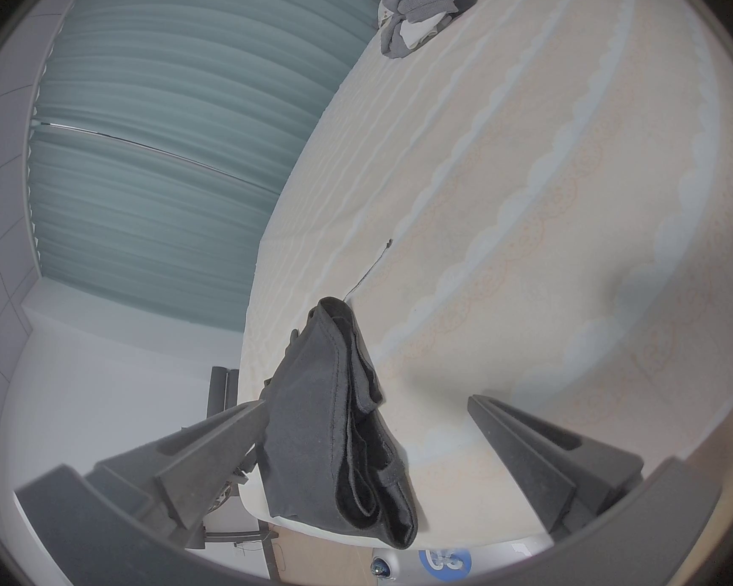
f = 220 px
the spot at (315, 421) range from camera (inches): 7.0
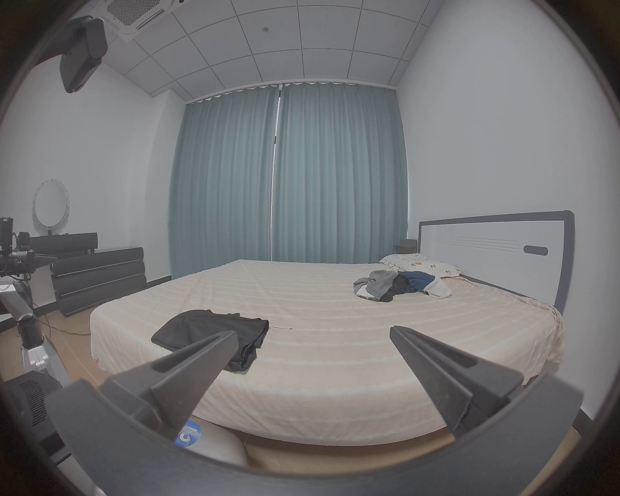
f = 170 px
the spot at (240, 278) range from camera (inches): 39.9
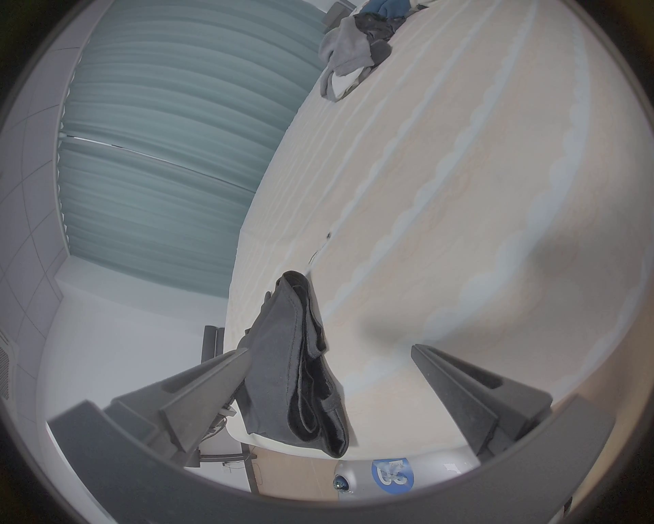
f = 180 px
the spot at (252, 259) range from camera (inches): 22.8
